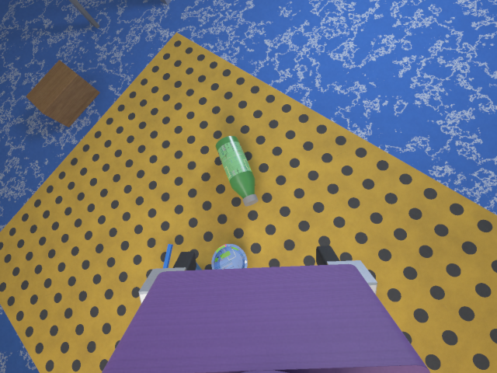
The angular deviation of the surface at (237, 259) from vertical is 89°.
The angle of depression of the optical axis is 71°.
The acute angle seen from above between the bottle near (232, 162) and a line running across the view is 68°.
